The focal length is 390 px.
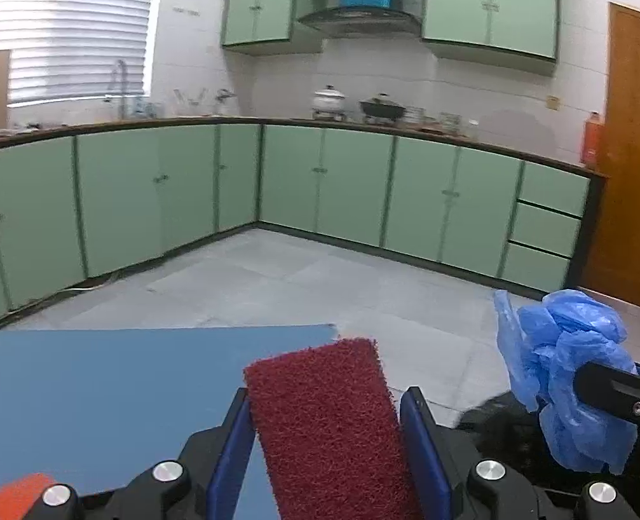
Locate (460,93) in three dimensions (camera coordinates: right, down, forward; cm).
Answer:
(91.6, -112.3, 229.6)

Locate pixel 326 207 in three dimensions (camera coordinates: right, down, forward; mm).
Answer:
(39, -331, 2440)

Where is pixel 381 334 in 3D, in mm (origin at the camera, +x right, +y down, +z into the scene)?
(242, 292, 1511)

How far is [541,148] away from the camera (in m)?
2.133

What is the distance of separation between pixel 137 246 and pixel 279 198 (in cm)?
105.5

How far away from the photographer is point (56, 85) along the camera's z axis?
161.5cm

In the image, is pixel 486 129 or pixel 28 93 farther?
pixel 486 129

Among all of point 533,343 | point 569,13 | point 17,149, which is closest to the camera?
point 533,343

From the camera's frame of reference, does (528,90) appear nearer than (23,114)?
No

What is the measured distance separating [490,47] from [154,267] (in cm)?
220.3

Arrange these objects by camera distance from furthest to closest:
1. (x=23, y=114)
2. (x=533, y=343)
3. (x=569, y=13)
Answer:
(x=569, y=13)
(x=23, y=114)
(x=533, y=343)

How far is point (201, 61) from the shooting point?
2.483 m

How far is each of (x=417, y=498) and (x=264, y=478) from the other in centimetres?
23.6

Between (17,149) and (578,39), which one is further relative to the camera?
(578,39)

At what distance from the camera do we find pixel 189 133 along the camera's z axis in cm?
196.9

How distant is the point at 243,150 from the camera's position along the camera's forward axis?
241.3 centimetres

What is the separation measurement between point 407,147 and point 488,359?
1250 millimetres

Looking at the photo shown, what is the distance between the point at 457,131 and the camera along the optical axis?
2041mm

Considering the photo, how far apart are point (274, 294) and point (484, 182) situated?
123.5 centimetres

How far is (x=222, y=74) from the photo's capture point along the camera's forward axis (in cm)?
269.6

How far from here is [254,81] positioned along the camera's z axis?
3.006m

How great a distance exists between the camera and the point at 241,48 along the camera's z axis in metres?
2.636

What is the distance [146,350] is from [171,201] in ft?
5.635
